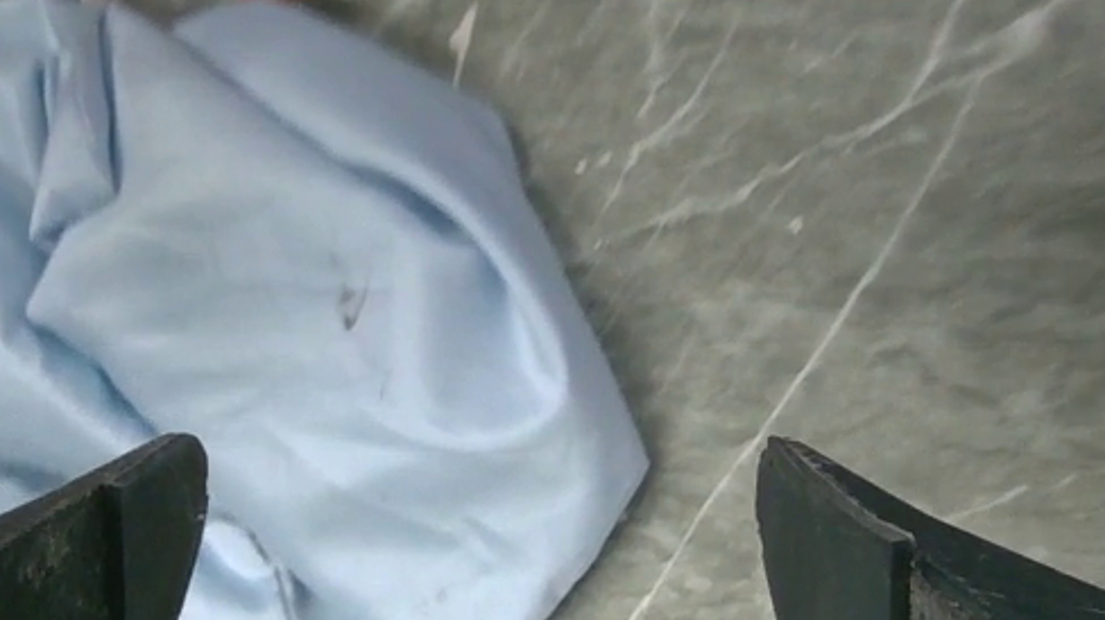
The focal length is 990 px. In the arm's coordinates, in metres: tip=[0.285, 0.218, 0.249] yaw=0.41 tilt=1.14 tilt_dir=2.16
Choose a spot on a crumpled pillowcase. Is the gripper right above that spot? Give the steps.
Crumpled pillowcase: pixel (241, 302)
Going straight down, the gripper lands at: (737, 534)
Offset right in the picture ~ -0.179 m
Offset up in the picture ~ 0.090 m
Picture right, in the arm's axes = (cos(yaw), sin(yaw)) = (cos(0.41), sin(0.41)) = (0.917, 0.399)
Picture up, in the arm's axes = (-sin(yaw), cos(yaw)) = (-0.399, 0.917)
Move = offset right * picture right + offset up * picture up = -0.179 * (0.917, 0.399) + 0.090 * (-0.399, 0.917) = (-0.200, 0.011) m
New position = tip + move = (0.285, 0.218) + (-0.200, 0.011) = (0.085, 0.229) m
Length of the move = sqrt((-0.200)**2 + 0.011**2) = 0.200 m
Lined up (within 0.02 m)? 0.200 >= 0.02, so no
